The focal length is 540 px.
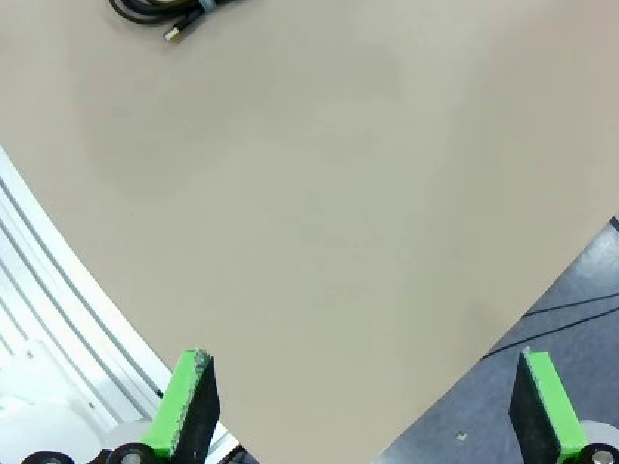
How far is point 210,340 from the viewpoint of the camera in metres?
0.407

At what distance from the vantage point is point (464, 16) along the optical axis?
1.393 ft

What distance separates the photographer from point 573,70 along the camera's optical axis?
0.416 meters

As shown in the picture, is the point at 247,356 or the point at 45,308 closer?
the point at 247,356

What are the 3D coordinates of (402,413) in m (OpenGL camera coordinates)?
(0.071, -0.142, -0.396)

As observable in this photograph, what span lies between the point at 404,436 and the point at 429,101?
3.447 feet

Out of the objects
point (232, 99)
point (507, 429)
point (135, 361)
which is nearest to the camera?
point (232, 99)

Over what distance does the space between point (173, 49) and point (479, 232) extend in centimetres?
29.8

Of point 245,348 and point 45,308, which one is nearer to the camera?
point 245,348

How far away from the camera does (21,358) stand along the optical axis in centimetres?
54.9

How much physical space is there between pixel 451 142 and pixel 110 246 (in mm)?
290

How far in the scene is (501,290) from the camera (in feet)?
1.317

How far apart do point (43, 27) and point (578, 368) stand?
136.9cm

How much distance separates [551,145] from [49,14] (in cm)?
47.6

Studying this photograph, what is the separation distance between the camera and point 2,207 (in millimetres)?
578

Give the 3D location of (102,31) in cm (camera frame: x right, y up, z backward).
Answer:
(-19.0, 18.0, -43.8)

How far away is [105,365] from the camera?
553 millimetres

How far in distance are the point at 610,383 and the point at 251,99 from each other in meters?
1.285

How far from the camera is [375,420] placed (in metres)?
0.396

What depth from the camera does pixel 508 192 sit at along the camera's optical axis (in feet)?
1.341

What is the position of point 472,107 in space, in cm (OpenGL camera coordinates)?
(13.3, 10.3, -41.7)

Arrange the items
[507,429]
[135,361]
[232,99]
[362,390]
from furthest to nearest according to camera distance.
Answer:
1. [507,429]
2. [135,361]
3. [232,99]
4. [362,390]
